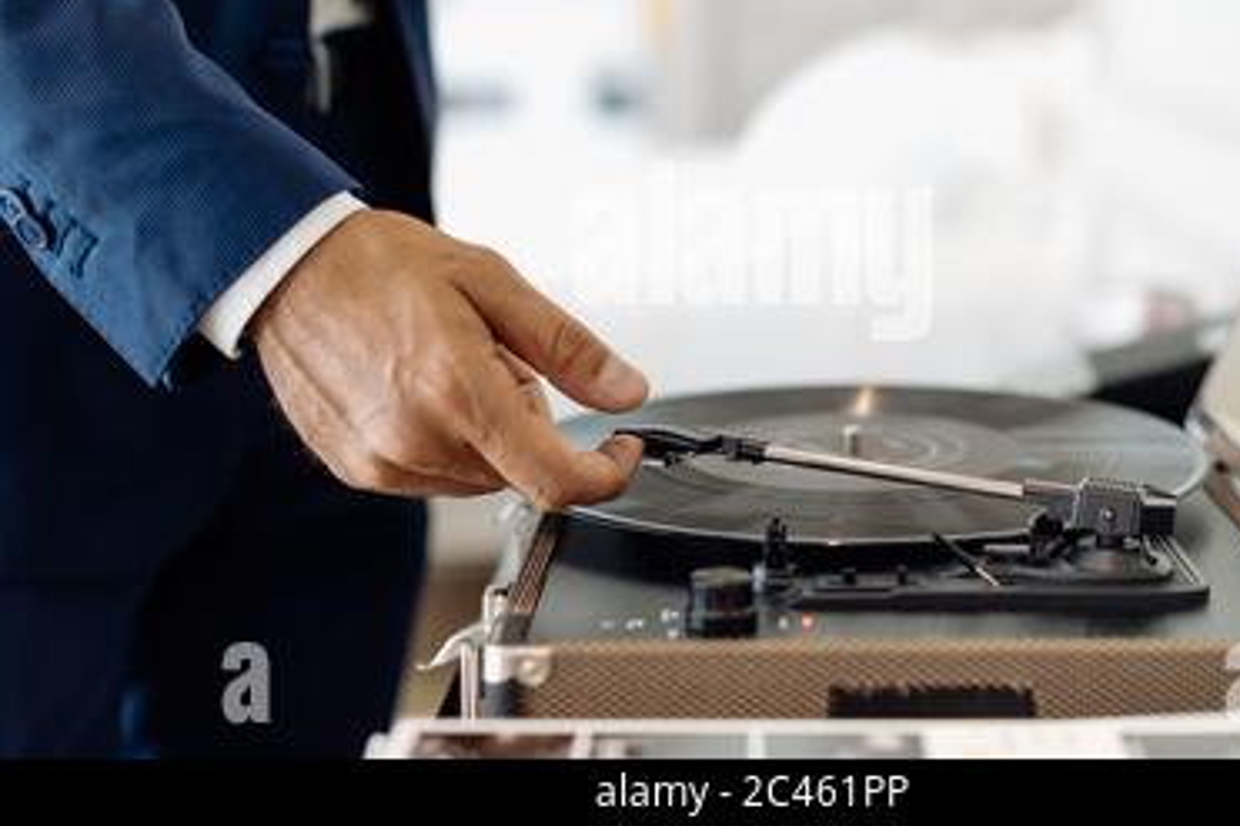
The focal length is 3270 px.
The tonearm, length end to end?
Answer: Around 0.7 ft
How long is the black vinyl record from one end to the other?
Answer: Around 0.9 ft
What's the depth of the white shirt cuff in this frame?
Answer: Around 4.4 ft
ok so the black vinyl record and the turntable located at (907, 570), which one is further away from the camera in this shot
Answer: The black vinyl record
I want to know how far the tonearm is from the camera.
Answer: Around 4.4 ft
